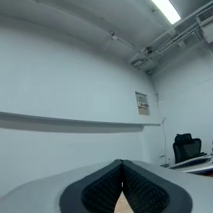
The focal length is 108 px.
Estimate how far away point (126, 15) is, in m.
1.647
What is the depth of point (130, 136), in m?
1.975
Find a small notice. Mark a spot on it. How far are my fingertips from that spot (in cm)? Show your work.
Where the fingertips would meet: pixel (127, 155), depth ≈ 11.0 cm
Small notice: pixel (141, 103), depth ≈ 231.7 cm
Forward = object depth − fingertip depth = 231.7 − 11.0 = 220.7 cm
Right of the fingertips ≈ 46.7 cm
Down from the fingertips ≈ -10.1 cm
Total distance = √(forward² + right² + down²) = √(220.7² + 46.7² + (-10.1)²) = 225.8 cm
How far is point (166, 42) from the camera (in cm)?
210.8
